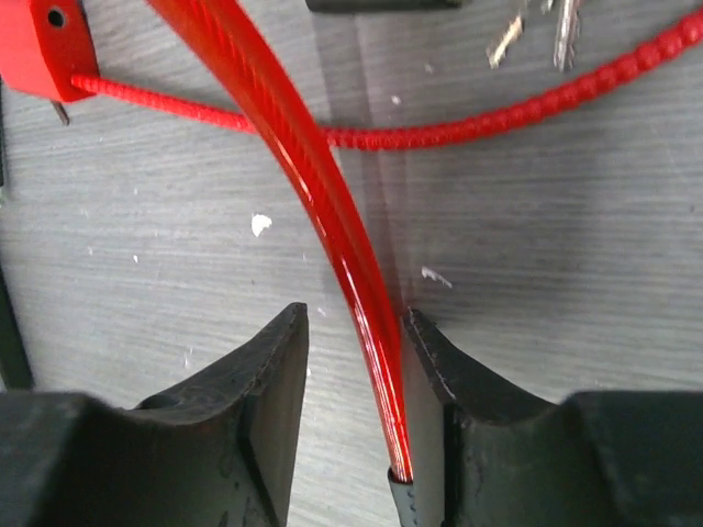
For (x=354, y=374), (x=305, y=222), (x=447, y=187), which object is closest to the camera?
(x=447, y=187)

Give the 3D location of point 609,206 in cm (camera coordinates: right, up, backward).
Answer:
(5.9, 1.3, -10.6)

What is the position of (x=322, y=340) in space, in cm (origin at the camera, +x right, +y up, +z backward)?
(-1.1, -2.9, -17.6)

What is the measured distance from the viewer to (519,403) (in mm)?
75

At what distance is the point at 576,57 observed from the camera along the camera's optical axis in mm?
96

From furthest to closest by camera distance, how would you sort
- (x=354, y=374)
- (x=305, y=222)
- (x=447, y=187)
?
(x=354, y=374) → (x=305, y=222) → (x=447, y=187)

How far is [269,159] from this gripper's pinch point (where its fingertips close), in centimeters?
5.6

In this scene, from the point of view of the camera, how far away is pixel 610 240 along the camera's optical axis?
0.358ft

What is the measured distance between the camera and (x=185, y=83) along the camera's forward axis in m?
0.153

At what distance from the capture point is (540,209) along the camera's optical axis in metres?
0.114

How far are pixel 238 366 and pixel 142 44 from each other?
0.387ft

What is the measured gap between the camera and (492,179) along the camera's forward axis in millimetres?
117

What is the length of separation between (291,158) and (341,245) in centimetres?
2.6

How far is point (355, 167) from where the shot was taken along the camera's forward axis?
0.136 metres

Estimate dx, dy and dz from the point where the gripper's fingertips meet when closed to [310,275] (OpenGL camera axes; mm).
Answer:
(-15, 13, -14)

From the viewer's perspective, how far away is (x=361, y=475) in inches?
7.96

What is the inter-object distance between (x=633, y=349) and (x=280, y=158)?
0.099 m

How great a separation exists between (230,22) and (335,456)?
174 mm

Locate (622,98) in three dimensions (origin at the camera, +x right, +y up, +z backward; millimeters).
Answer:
(56, 34, -96)

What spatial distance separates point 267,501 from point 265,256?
9.4 centimetres

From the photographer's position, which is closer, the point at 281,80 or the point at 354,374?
the point at 281,80

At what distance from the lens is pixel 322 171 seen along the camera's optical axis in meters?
0.113

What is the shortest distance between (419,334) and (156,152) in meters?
0.120

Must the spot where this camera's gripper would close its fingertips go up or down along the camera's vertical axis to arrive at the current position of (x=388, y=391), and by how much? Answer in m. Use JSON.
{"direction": "down", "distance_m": 0.023}

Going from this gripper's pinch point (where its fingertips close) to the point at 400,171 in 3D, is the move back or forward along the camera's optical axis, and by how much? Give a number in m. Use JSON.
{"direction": "back", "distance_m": 0.021}

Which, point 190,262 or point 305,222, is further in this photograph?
point 190,262
